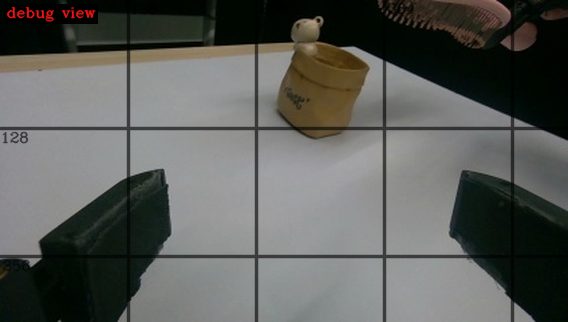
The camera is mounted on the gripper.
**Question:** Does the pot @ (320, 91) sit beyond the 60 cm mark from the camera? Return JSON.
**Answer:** {"estimate": false}

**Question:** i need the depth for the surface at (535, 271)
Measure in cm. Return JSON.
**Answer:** {"estimate_cm": 6.5}

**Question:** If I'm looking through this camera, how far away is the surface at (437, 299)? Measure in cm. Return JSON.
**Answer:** {"estimate_cm": 18.5}

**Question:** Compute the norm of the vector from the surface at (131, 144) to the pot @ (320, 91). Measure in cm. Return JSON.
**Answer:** {"estimate_cm": 17.2}

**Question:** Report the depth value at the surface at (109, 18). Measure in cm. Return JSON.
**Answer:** {"estimate_cm": 138.7}

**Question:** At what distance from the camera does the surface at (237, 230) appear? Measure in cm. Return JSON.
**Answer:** {"estimate_cm": 19.4}

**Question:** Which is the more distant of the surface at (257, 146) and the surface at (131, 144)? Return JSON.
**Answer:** {"estimate": "surface at (257, 146)"}

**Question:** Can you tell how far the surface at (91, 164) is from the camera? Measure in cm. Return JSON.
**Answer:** {"estimate_cm": 21.0}

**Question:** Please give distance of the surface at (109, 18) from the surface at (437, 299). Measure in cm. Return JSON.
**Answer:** {"estimate_cm": 171.2}

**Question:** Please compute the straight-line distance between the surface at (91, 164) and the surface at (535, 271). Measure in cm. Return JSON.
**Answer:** {"estimate_cm": 24.5}

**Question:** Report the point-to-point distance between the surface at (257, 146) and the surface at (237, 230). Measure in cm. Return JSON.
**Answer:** {"estimate_cm": 9.9}

